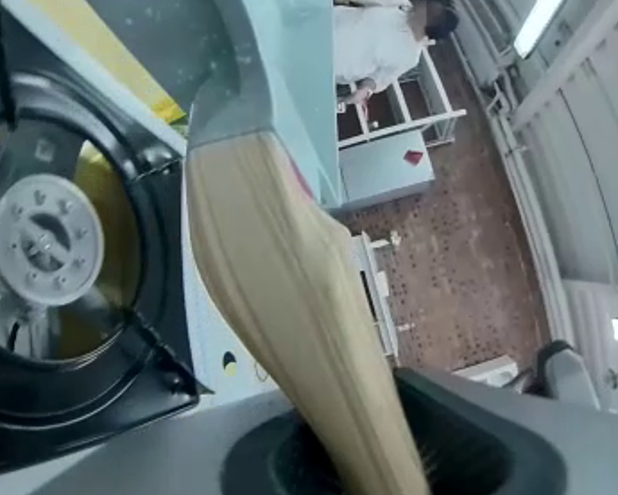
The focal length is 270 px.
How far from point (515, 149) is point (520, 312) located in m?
1.76

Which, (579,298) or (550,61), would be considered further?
(579,298)

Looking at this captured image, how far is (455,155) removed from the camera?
2523 mm

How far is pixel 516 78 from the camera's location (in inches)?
79.58

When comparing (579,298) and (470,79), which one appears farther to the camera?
(470,79)

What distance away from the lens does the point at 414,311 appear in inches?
100.86

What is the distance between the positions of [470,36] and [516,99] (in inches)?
40.71

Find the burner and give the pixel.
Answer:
[40,239]

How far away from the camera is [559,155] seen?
1741 mm

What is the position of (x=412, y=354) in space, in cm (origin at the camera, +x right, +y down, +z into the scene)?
(103.2, 113.2, 254.5)

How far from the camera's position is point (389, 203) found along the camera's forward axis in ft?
8.80

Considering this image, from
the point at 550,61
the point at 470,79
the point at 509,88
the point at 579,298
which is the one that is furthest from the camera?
the point at 470,79

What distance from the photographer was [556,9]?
92.5 cm

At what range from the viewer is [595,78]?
3.493 feet

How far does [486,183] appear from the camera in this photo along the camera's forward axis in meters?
2.41

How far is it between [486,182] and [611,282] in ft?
5.29

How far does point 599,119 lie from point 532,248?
1358 mm

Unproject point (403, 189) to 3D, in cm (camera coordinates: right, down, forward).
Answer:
(86.3, -54.5, 233.5)
